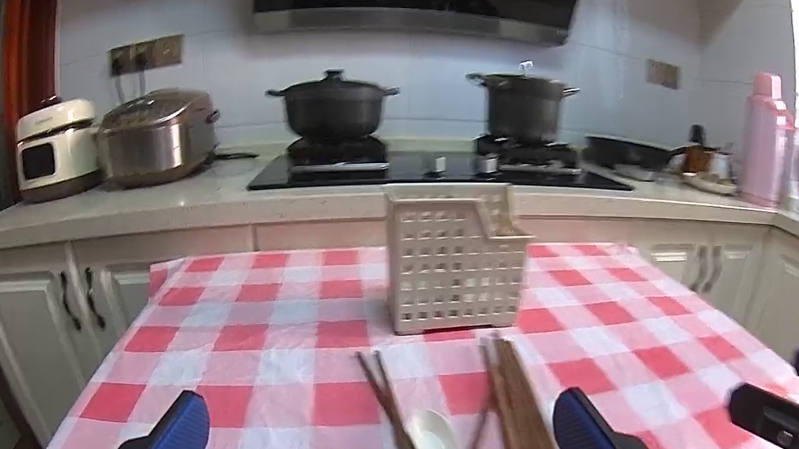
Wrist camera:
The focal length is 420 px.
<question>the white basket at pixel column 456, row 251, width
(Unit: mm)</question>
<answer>~143 mm</answer>
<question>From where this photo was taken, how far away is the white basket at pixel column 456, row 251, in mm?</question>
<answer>~416 mm</answer>
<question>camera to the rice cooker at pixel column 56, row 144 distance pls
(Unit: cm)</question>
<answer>~73.6 cm</answer>
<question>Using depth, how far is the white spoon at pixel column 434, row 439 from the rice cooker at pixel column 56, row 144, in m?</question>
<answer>~1.018 m</answer>
